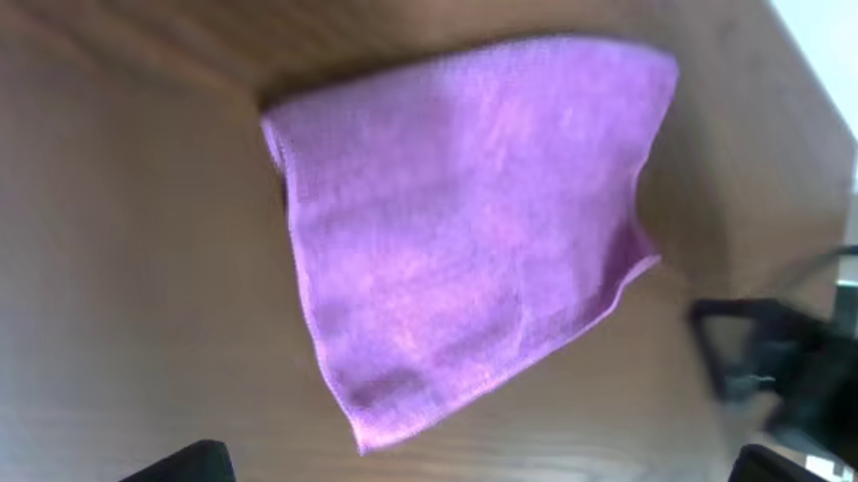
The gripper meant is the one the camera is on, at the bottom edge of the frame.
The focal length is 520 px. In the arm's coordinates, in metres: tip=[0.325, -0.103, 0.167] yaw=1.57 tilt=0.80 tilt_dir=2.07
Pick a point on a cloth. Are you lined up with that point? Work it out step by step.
Cloth: pixel (462, 159)
Spot straight below the gripper: (201, 328)
Offset right in the picture: about 0.137 m
Offset up in the picture: about 0.085 m
Picture right, in the arm's axes = (cos(yaw), sin(yaw)) = (cos(1.57), sin(1.57)) = (0.001, 1.000)
Picture up, in the arm's axes = (-sin(yaw), cos(yaw)) = (-1.000, 0.001)
Move = offset right * picture right + offset up * picture up = 0.137 * (0.001, 1.000) + 0.085 * (-1.000, 0.001) = (-0.085, 0.137) m
New position = tip + move = (0.325, -0.103) + (-0.085, 0.137) = (0.240, 0.034) m
Distance to move = sqrt((-0.085)^2 + 0.137^2) = 0.161 m
Lined up (within 0.02 m)? 0.161 >= 0.02, so no
